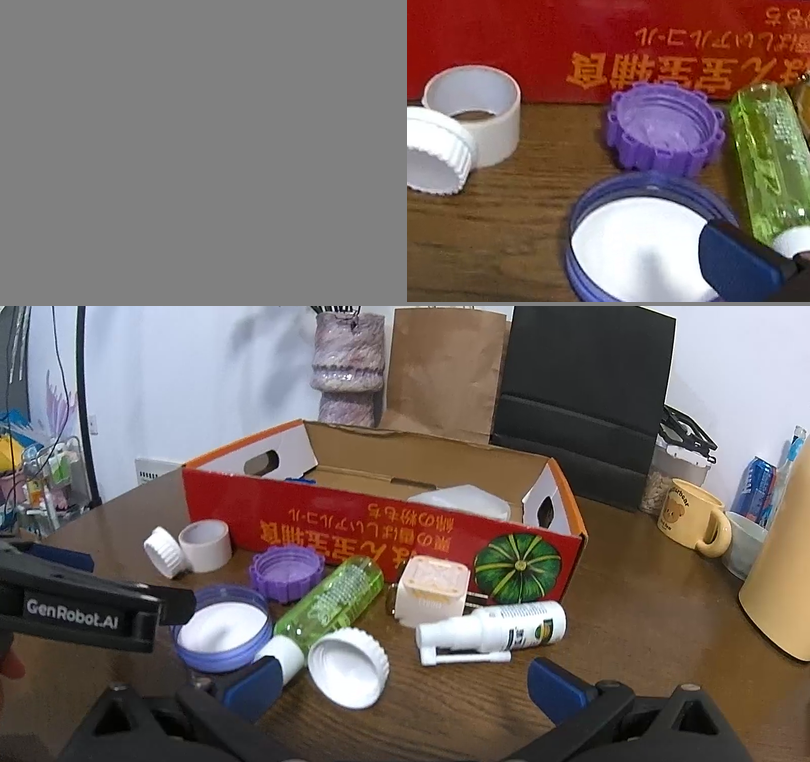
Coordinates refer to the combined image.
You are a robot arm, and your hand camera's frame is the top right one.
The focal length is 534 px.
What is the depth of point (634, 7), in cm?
23.9
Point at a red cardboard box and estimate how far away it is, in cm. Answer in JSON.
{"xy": [671, 46], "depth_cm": 25.2}
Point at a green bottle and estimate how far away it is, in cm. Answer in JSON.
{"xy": [774, 164], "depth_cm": 20.3}
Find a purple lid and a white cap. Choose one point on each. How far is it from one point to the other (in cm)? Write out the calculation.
Purple lid: at (664, 129), depth: about 24.0 cm
White cap: at (426, 150), depth: about 20.1 cm
Difference across the image: about 10.1 cm
Depth difference = 24.0 - 20.1 = 3.9 cm
Total distance = sqrt(difference across the image^2 + depth difference^2) = sqrt(10.1^2 + 3.9^2) = 10.8 cm
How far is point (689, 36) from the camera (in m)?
0.249
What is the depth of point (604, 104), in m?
0.277
